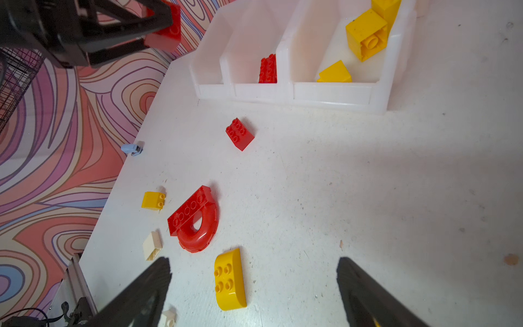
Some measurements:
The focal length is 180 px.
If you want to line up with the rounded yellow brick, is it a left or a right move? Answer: Left.
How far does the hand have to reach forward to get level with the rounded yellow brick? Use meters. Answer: 0.083 metres.
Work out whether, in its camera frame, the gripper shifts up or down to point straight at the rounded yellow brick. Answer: Down.
